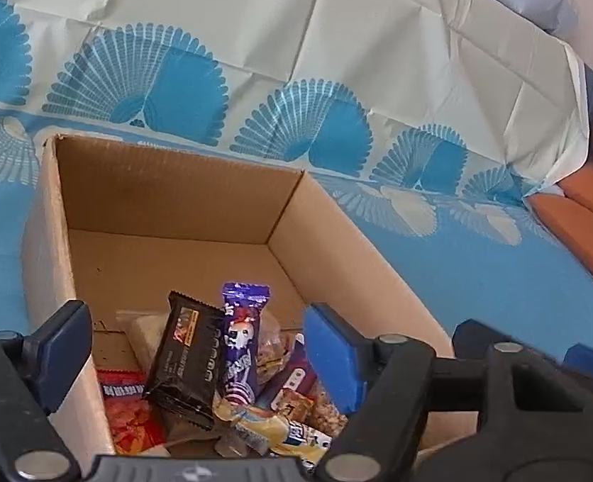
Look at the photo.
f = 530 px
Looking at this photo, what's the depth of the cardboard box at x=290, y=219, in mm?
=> Approx. 586 millimetres.
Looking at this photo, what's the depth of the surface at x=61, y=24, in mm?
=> Approx. 589 millimetres.
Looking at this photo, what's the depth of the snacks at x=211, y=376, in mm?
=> Approx. 361 millimetres.
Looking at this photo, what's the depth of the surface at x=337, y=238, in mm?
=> Approx. 529 millimetres.
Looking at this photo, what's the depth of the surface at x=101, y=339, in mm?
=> Approx. 402 millimetres.
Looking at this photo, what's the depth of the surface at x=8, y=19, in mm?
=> Approx. 551 millimetres.
